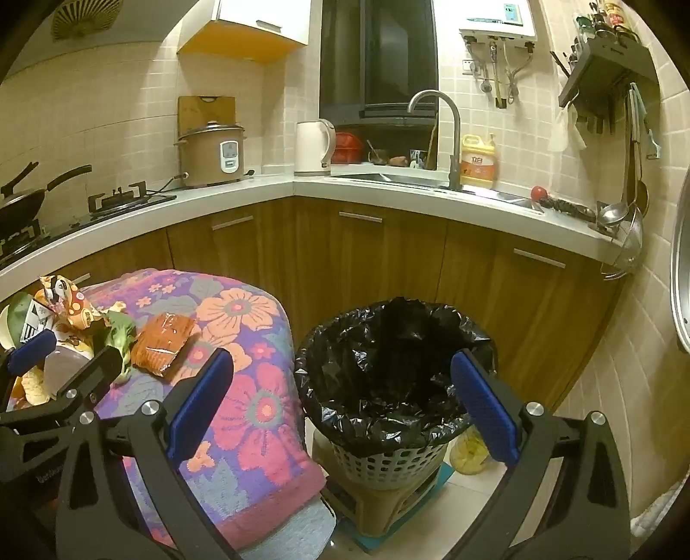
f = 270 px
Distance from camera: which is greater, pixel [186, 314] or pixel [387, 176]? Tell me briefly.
Pixel [387, 176], by depth.
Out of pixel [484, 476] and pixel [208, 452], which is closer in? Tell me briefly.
Pretty sure it's pixel [208, 452].
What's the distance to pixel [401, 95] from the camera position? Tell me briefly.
I'd say 1.085 metres.
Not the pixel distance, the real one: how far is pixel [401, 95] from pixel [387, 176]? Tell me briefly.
Looks like 0.479 metres.
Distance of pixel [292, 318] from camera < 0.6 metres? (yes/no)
no
